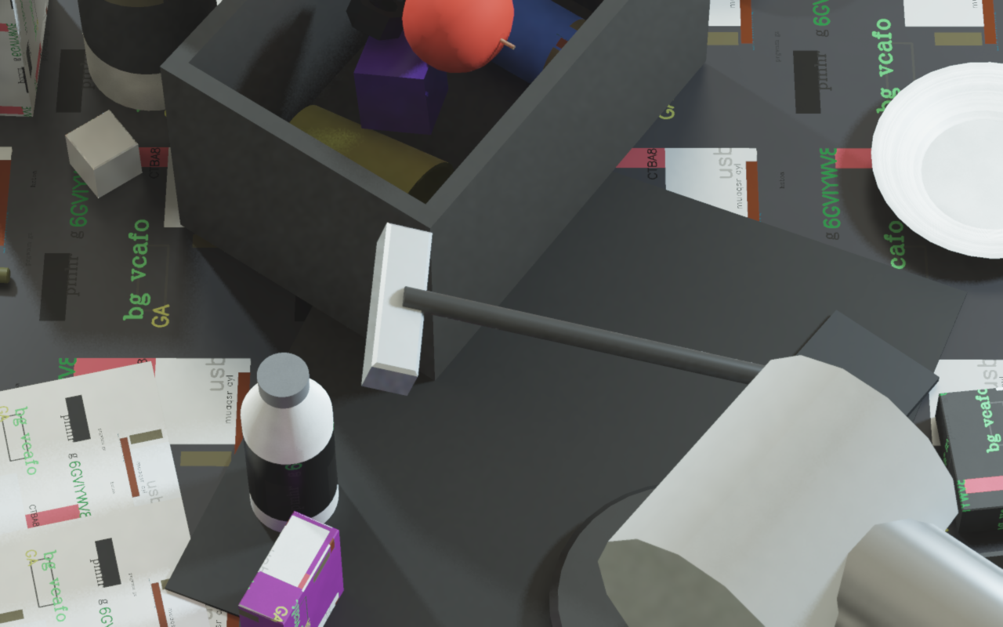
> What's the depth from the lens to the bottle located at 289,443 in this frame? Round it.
2.3 metres
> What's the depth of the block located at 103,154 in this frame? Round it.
2.5 metres
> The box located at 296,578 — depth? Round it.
2.2 metres
